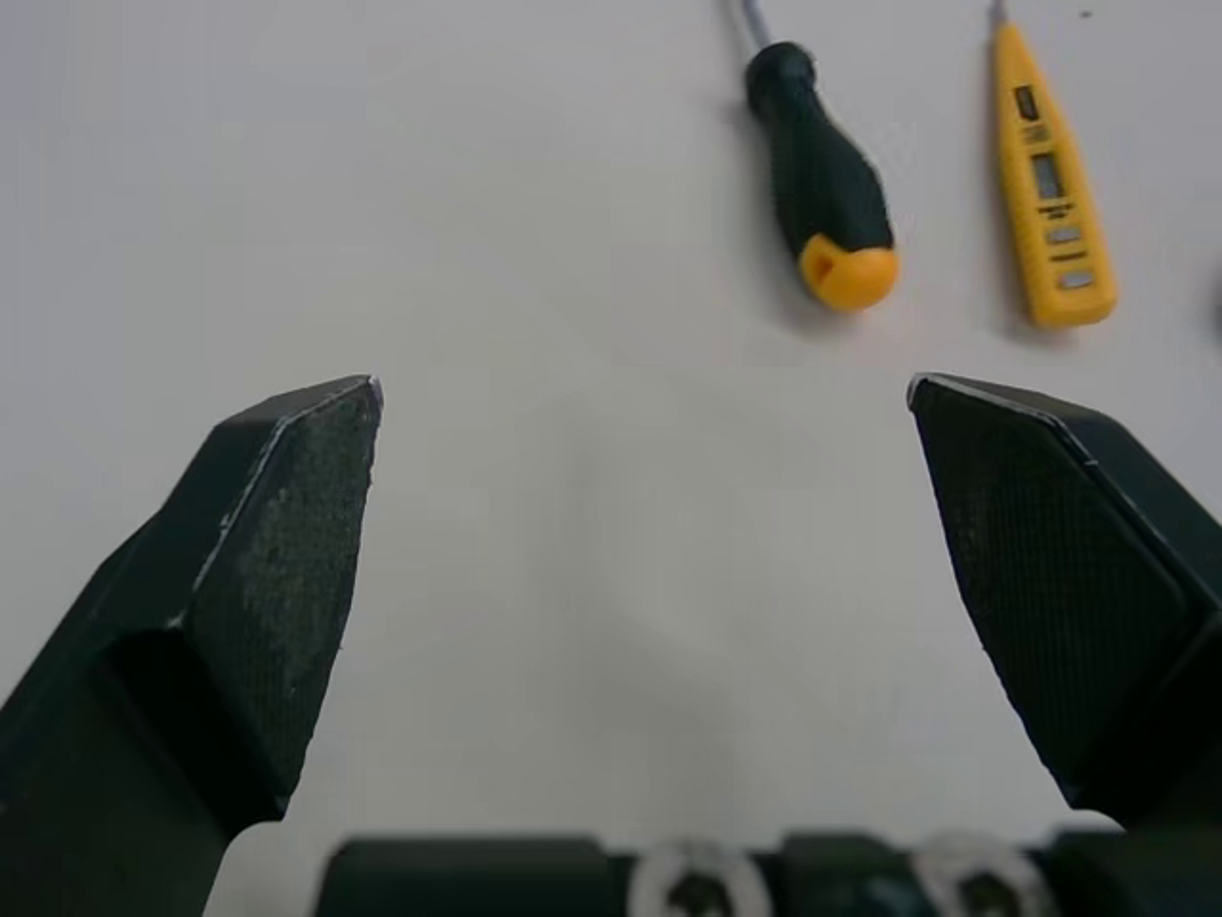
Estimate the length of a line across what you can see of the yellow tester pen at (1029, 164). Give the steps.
True size ≈ 2.2 cm
Endpoints: (1001, 171), (1077, 154)
Size in the image = √((1077 − 1001)² + (171 − 154)²) = 78 px
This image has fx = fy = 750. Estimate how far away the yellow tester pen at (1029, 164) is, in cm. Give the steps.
Depth = focal length × true size ÷ size in the image = 750 × 2.2 ÷ 78 = 21.2 cm
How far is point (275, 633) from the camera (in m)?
0.066
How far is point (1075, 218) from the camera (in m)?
0.198
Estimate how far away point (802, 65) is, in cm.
22.2
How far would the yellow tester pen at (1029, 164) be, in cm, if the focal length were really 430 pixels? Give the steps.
Depth = focal length × true size ÷ size in the image = 430 × 2.2 ÷ 78 = 12.1 cm
